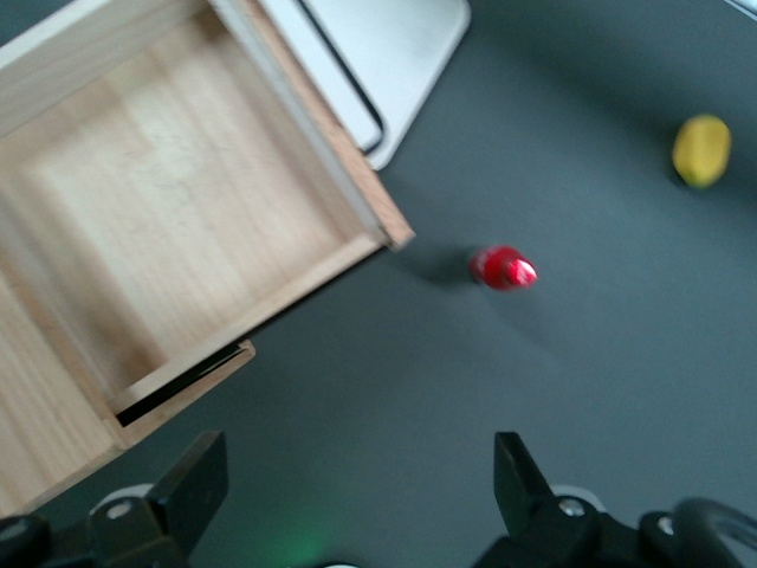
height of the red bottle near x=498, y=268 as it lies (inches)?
7.5 in

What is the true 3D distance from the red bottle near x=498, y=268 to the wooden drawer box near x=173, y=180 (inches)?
13.1 in

